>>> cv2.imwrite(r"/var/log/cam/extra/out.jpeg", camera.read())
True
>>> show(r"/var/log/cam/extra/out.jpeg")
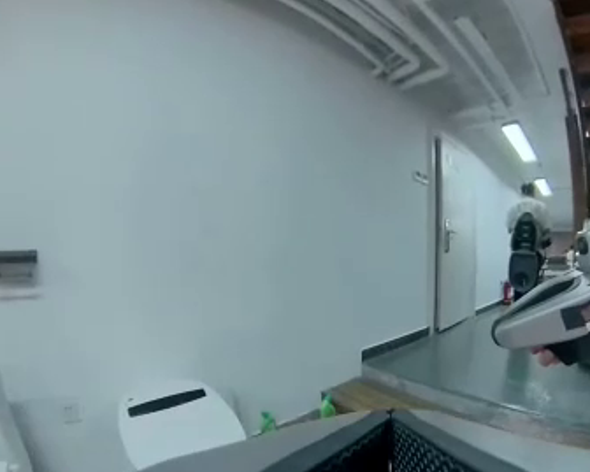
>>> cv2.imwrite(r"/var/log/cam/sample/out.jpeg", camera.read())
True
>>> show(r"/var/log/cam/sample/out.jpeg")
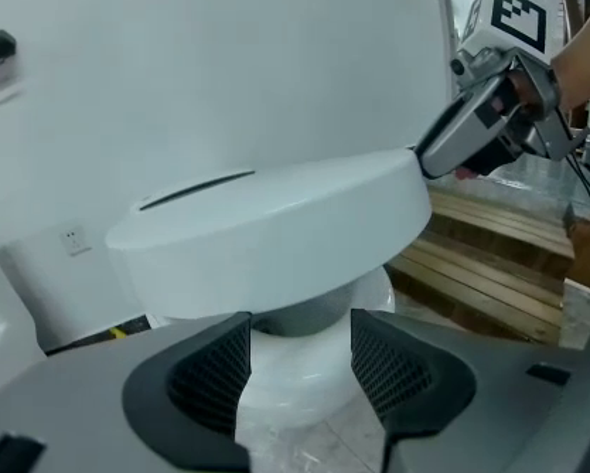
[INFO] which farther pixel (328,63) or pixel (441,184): pixel (441,184)
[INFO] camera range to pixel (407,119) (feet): 3.8
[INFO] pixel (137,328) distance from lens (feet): 2.4
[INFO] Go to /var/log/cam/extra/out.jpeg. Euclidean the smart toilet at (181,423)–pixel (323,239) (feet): 3.8
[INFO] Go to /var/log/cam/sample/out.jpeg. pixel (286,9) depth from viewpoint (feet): 1.8
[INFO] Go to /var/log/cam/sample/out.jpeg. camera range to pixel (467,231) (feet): 2.5
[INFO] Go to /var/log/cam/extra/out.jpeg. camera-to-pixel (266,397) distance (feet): 4.4
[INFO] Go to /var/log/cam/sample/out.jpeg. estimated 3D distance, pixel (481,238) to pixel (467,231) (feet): 0.2
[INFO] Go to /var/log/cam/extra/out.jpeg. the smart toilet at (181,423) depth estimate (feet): 2.7
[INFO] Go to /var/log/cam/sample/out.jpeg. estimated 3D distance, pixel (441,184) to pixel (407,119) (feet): 1.6
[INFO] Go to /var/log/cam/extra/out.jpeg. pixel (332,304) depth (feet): 5.3
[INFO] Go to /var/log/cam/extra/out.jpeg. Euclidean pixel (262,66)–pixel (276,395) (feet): 6.0
